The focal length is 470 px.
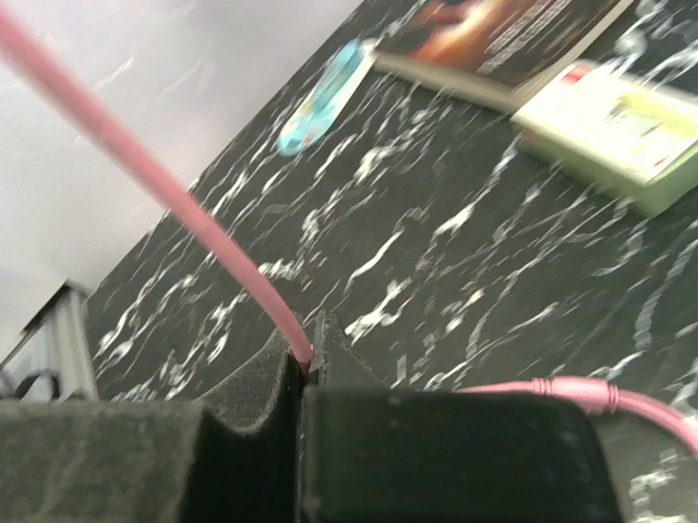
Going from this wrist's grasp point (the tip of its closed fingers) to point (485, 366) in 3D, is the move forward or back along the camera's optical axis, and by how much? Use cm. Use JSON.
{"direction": "forward", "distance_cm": 13.1}

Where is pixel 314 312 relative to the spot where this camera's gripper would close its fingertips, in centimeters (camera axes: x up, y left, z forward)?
(-2.2, 1.6, 23.0)

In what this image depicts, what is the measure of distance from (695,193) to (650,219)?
2.7cm

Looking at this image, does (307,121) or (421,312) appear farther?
(307,121)

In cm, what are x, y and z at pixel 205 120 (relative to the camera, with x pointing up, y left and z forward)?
(19.8, 20.1, 65.7)

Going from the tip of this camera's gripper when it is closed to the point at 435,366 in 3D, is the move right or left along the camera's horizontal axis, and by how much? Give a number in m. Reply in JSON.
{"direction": "right", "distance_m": 0.066}

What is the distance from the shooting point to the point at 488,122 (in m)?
0.389

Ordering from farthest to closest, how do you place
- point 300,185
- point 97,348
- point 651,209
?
point 97,348, point 300,185, point 651,209

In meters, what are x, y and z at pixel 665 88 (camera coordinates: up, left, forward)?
(0.115, -0.210, 0.318)

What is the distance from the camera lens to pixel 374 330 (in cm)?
33.7

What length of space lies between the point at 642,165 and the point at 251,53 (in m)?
0.541

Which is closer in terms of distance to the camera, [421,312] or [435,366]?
[435,366]

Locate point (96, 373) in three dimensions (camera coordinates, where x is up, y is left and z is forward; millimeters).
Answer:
(-123, 277, 506)

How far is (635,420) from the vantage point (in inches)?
8.95

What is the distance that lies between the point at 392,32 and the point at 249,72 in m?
0.217

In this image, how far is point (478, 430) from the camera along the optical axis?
0.032m

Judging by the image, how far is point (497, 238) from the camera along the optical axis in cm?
32.4

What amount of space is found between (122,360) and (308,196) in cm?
26.2

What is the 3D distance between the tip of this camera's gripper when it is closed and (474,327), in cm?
17.6

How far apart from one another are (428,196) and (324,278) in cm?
10.7

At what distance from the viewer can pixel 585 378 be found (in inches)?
9.79

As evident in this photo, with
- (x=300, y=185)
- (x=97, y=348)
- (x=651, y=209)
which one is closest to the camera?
(x=651, y=209)

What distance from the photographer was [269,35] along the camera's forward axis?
64.9 cm

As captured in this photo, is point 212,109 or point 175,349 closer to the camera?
point 175,349

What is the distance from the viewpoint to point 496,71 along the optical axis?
1.280 ft

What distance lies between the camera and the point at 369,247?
0.386m

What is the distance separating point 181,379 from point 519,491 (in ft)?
1.424
